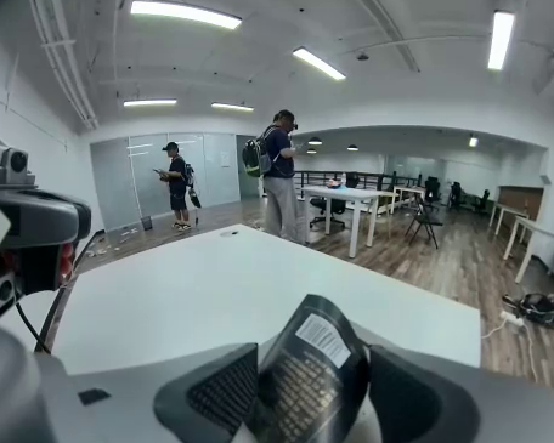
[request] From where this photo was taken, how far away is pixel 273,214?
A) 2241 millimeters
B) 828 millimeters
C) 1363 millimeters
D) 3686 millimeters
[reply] A) 2241 millimeters
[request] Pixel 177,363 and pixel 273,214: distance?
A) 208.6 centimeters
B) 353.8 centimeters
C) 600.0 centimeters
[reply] A) 208.6 centimeters
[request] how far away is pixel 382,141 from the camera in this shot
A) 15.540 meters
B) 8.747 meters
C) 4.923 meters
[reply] C) 4.923 meters
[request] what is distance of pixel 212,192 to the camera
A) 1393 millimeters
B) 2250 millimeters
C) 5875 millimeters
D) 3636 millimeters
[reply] C) 5875 millimeters
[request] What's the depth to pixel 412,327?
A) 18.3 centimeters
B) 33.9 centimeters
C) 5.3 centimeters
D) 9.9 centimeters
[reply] A) 18.3 centimeters
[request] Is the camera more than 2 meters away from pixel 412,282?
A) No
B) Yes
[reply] A) No
